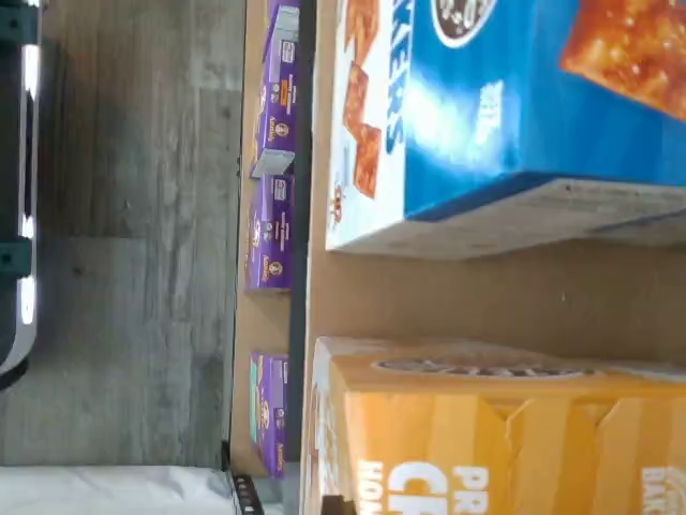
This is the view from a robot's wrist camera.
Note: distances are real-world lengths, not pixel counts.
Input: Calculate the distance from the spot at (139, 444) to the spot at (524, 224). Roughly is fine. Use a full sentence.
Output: The straight-line distance between the spot at (139, 444) and the spot at (524, 224) is 92cm.
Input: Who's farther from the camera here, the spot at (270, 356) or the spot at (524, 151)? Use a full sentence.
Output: Checking the spot at (270, 356) against the spot at (524, 151), the farther from the camera turns out to be the spot at (270, 356).
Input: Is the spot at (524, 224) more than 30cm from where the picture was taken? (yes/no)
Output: no
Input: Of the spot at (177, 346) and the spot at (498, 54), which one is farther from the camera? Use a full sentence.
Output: Between the spot at (498, 54) and the spot at (177, 346), the more distant from the lens is the spot at (177, 346).
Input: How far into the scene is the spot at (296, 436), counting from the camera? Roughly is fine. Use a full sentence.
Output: The distance from the camera to the spot at (296, 436) is 36cm.
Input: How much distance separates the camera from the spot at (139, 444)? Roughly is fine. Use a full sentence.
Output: Looking through the camera, the spot at (139, 444) is about 99cm away.
